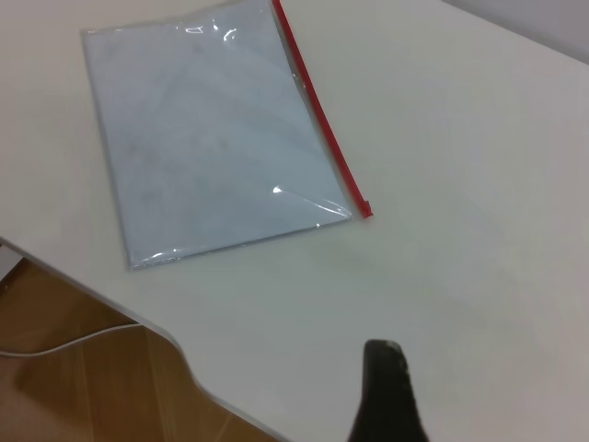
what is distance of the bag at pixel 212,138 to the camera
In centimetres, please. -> ~58.7 cm
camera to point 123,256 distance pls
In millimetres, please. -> ~510 mm
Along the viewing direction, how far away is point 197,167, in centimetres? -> ~56.6 cm
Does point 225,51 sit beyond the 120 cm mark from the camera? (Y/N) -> N
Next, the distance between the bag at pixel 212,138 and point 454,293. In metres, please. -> ~0.288 m
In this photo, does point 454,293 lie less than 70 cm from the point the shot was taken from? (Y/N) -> Y
